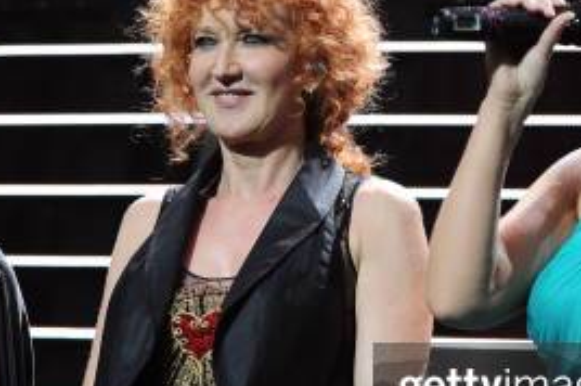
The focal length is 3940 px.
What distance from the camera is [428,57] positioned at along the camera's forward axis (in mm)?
8150

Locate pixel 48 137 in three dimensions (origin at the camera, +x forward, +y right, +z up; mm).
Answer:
(8624, -530, 121)

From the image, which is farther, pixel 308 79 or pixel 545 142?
pixel 545 142

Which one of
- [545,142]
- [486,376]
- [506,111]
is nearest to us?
[506,111]

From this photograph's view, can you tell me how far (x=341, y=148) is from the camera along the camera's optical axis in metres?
5.38

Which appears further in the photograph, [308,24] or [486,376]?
[486,376]

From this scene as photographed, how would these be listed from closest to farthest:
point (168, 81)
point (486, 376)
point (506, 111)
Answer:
point (506, 111) → point (168, 81) → point (486, 376)

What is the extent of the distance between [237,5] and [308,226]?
0.42 metres

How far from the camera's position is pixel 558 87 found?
26.3ft

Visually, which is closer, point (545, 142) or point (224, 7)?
point (224, 7)

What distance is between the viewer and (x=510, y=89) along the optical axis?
15.1ft

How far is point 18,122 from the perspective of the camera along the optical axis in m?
8.69

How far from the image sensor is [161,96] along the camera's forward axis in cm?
569

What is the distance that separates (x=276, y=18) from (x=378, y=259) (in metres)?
0.43

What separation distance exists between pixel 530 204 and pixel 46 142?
3891 millimetres

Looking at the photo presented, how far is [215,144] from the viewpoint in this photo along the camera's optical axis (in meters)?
5.47

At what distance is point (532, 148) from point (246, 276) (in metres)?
3.11

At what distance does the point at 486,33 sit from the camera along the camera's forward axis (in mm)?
4534

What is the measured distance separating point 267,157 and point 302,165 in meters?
0.06

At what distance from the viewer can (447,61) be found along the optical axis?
8.14 m

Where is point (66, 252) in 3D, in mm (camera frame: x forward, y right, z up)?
(8487, -484, -129)

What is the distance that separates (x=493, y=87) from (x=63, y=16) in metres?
4.19

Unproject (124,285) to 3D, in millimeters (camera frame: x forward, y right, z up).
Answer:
(5192, -219, -122)
